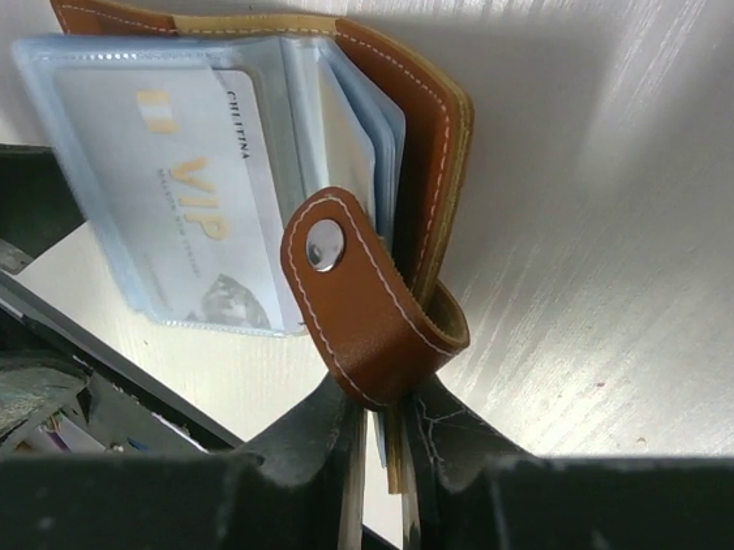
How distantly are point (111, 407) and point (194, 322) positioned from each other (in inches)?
8.85

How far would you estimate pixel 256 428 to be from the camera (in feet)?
0.93

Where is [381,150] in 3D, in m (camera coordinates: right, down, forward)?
(0.003, -0.026, 0.118)

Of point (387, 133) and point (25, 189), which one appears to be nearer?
point (387, 133)

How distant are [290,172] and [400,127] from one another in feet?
0.13

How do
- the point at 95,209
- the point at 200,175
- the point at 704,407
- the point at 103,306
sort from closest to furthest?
the point at 704,407 < the point at 200,175 < the point at 95,209 < the point at 103,306

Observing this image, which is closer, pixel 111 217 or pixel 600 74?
pixel 600 74

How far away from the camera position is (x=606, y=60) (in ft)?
0.34

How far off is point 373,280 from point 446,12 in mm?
57

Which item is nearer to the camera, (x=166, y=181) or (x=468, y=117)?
(x=468, y=117)

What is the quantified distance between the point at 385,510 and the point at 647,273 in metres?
0.18

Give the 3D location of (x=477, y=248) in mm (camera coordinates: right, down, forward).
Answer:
(28, -7, 143)

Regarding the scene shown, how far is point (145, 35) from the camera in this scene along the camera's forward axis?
155 millimetres

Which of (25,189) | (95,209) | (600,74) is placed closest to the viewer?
(600,74)

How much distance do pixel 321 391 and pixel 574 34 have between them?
8.1cm

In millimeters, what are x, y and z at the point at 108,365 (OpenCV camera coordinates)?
(-156, 55, 345)

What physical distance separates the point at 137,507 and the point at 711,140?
108 mm

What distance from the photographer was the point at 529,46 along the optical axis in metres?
0.11

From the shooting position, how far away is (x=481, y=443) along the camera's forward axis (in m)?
0.08

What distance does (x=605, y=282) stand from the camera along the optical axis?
128 millimetres

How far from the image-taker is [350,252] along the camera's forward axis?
0.345 ft

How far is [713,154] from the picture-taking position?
0.331ft

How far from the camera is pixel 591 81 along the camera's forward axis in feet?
0.35
